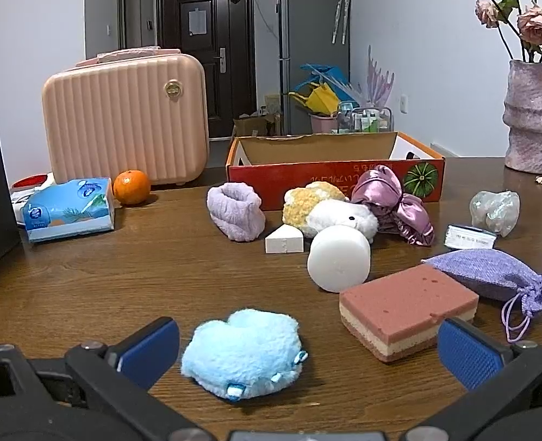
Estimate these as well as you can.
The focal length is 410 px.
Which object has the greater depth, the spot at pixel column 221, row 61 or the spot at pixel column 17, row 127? The spot at pixel column 221, row 61
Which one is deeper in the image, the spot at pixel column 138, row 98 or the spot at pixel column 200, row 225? The spot at pixel column 138, row 98
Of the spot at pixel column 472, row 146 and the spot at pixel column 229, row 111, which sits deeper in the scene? The spot at pixel column 229, row 111
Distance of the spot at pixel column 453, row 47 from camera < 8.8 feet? Yes
